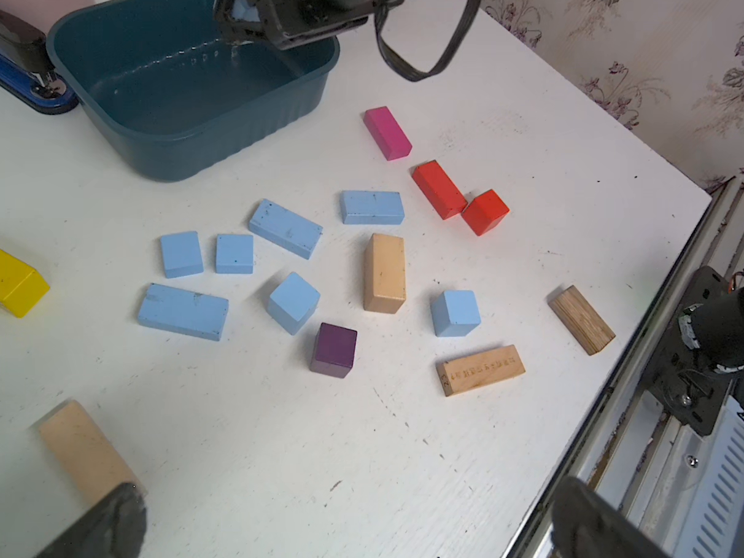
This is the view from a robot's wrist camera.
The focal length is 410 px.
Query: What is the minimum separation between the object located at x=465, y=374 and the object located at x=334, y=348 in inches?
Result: 3.1 inches.
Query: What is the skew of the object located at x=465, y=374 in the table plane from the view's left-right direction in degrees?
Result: 18 deg.
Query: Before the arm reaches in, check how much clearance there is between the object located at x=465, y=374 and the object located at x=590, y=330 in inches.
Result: 2.9 inches.
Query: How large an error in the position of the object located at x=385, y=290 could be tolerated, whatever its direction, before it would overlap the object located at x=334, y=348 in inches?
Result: 1.4 inches.
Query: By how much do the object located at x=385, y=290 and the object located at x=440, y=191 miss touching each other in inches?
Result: 3.2 inches.
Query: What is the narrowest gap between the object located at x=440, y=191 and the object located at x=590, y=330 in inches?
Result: 4.9 inches.
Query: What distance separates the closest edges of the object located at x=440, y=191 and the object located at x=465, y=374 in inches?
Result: 5.3 inches.
